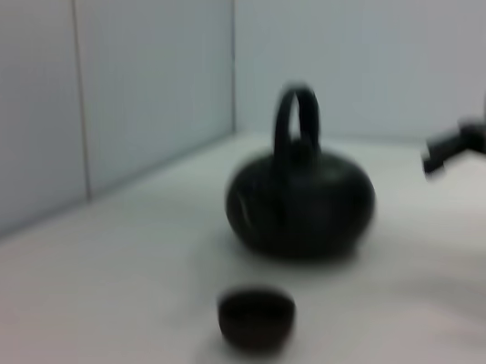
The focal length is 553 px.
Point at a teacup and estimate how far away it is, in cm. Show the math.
Position in the image: (258, 319)
Edge pixels: (218, 321), (293, 321)
Size in pixels = 293 - 218 = 75 px
Actual size ≈ 4.8 cm
Depth = focal length × actual size / size in pixels = 553 × 4.8 / 75 = 35.4 cm
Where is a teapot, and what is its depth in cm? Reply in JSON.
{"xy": [301, 205], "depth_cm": 45.9}
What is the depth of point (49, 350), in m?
0.381
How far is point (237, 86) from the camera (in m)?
1.004
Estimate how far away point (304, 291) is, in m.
0.443
